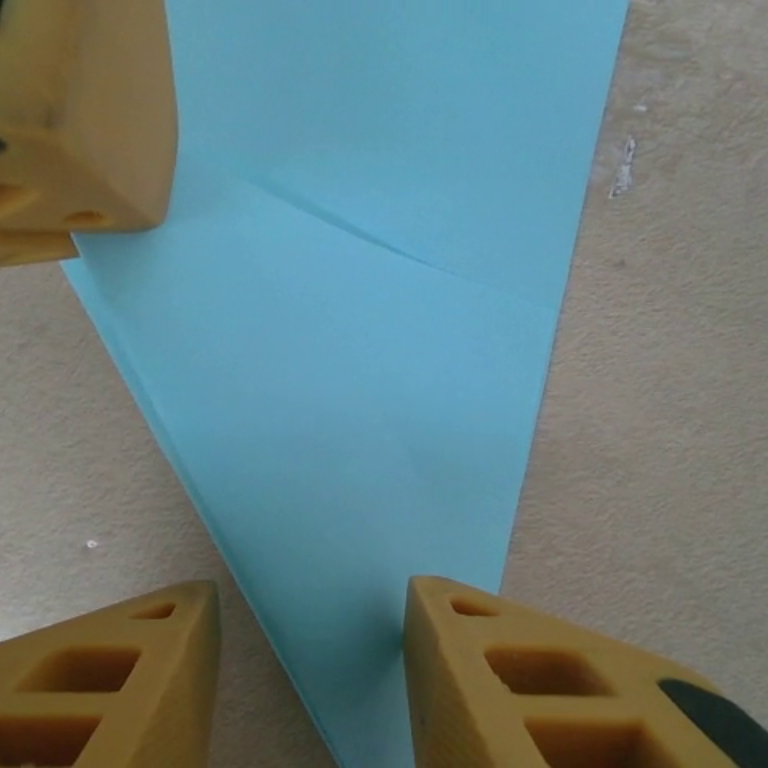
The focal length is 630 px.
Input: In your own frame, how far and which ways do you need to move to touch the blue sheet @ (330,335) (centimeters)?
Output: right 0.2; up 3.0; forward 3.3
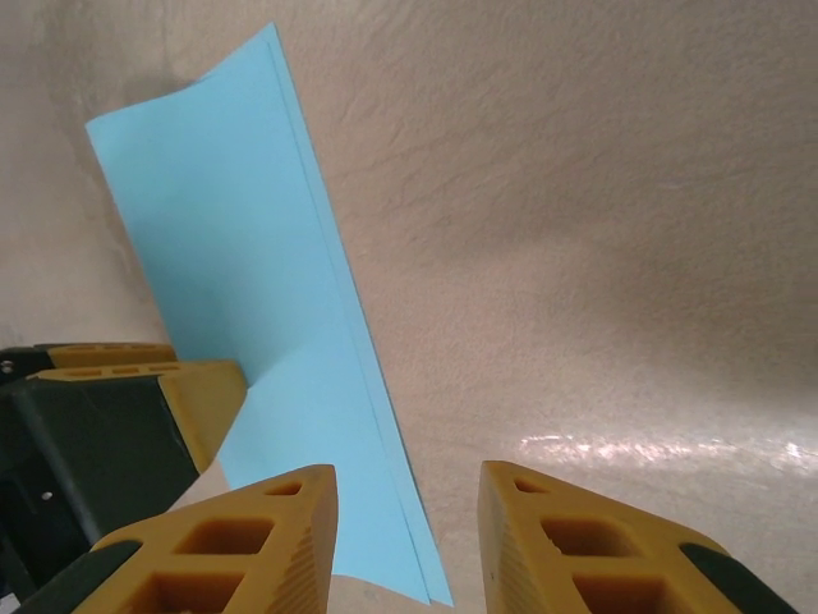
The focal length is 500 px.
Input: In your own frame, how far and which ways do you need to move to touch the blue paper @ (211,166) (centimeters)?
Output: left 7.1; up 3.6; forward 11.2
